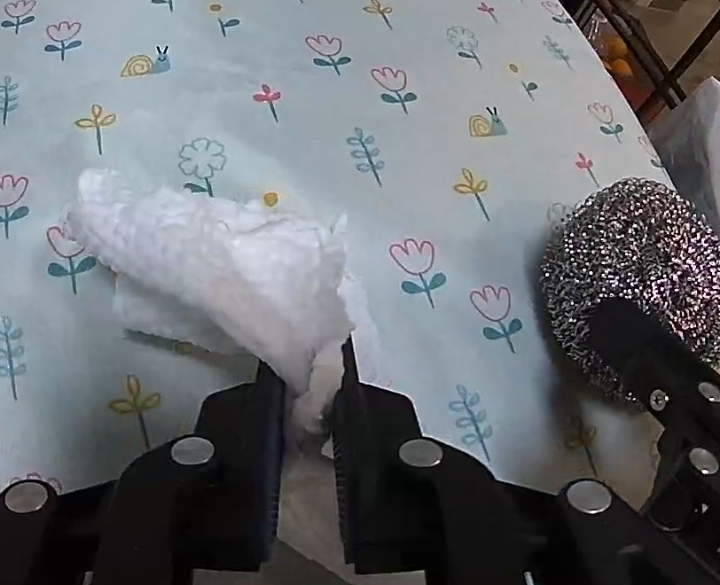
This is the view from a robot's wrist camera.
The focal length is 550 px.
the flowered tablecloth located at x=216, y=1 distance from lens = 201 millimetres
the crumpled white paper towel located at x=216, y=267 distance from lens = 106 millimetres
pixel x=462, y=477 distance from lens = 77 millimetres
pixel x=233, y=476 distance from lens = 79 millimetres
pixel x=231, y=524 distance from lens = 71 millimetres
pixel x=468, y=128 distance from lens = 206 millimetres
